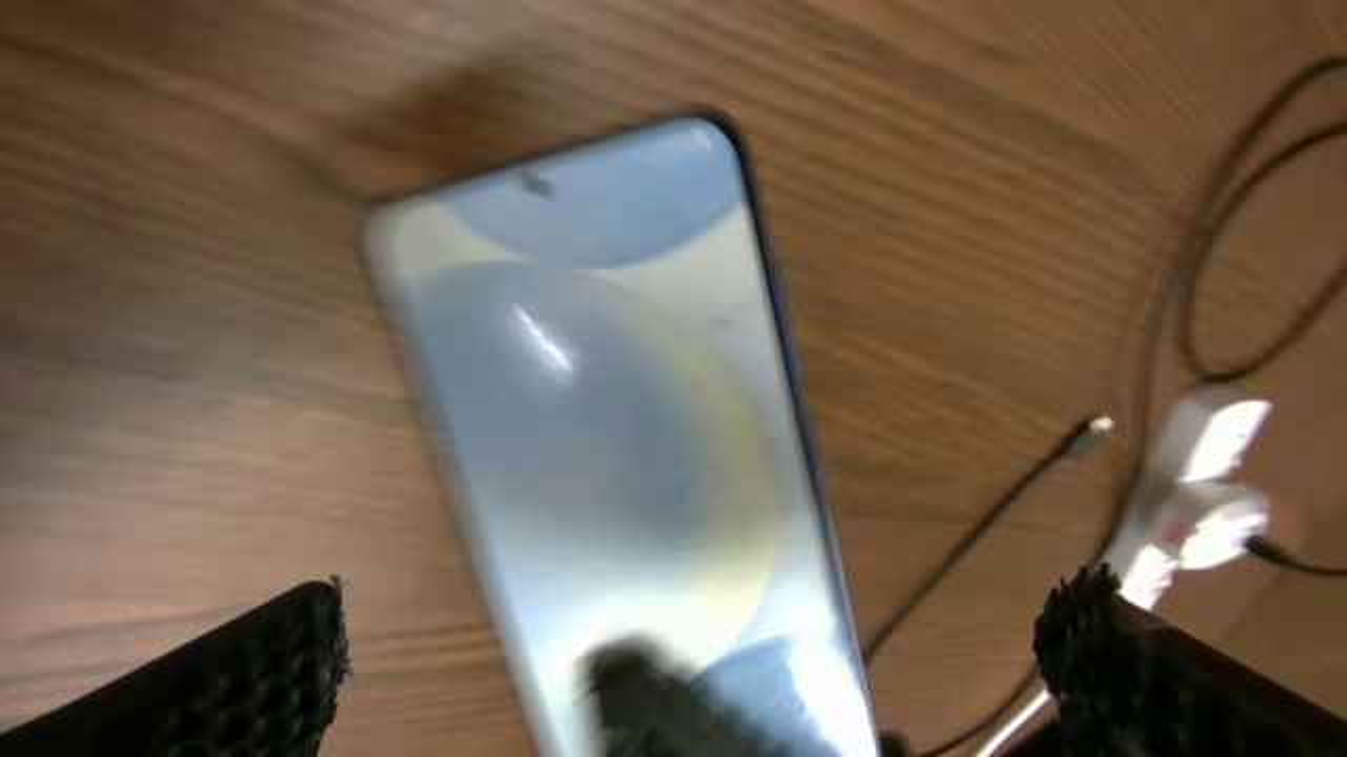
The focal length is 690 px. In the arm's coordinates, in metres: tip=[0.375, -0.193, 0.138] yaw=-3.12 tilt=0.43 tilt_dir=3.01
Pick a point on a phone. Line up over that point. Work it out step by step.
Phone: at (573, 270)
Going straight down, the gripper lands at: (566, 437)
Gap right in the picture ≈ 0.006 m
Gap up in the picture ≈ 0.031 m
Picture right, in the arm's axes = (cos(yaw), sin(yaw)) = (cos(-3.12), sin(-3.12)) = (-1.000, -0.022)
Picture up, in the arm's axes = (-sin(yaw), cos(yaw)) = (0.022, -1.000)
Move = gap right × picture right + gap up × picture up = 0.006 × (-1.000, -0.022) + 0.031 × (0.022, -1.000) = (-0.005, -0.031) m
Target = tip + move = (0.375, -0.193) + (-0.005, -0.031) = (0.370, -0.224) m
Distance to move = √((-0.005)² + (-0.031)²) = 0.031 m
Lined up already (within 0.02 m)? 0.031 ≥ 0.02, so no
